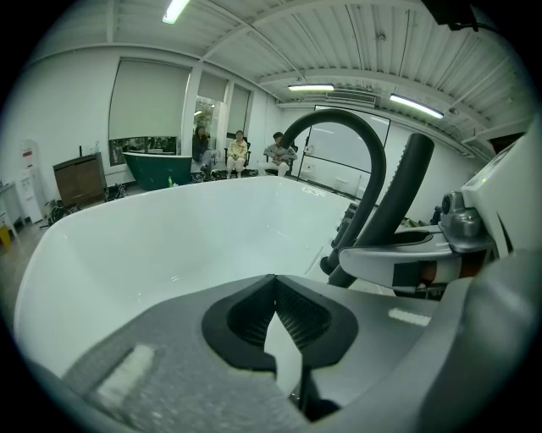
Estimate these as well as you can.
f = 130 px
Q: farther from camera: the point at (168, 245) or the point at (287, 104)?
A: The point at (287, 104).
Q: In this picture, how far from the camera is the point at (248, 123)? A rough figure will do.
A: 3.2 m.
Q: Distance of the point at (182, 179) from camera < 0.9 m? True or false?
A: False.
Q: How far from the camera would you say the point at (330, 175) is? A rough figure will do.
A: 3.7 m.
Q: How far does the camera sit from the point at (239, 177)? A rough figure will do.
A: 2.8 m.
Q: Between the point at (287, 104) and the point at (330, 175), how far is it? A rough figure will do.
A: 2.7 m.
